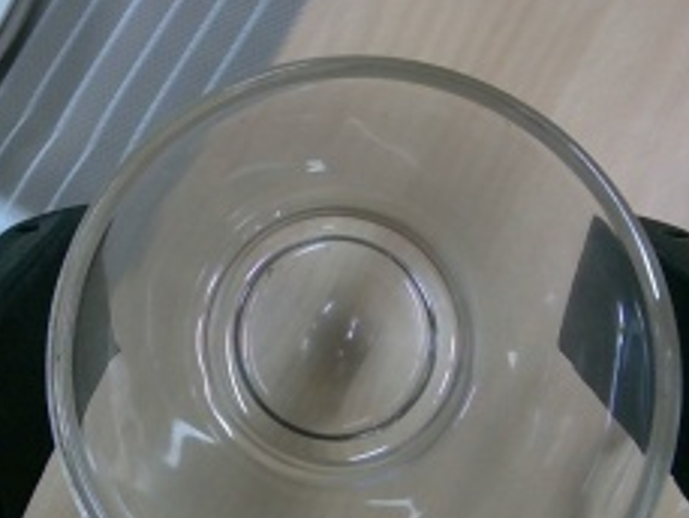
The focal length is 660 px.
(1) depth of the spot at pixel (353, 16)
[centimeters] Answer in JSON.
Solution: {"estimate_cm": 21}
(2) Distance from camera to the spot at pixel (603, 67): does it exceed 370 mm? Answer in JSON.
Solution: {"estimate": false}
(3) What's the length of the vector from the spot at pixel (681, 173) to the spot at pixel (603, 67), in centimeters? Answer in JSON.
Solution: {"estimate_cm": 4}
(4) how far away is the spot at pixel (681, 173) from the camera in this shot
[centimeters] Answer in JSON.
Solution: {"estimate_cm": 20}
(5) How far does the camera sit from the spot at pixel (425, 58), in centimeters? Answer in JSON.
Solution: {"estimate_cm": 21}
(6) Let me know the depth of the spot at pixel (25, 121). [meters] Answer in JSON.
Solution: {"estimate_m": 0.21}
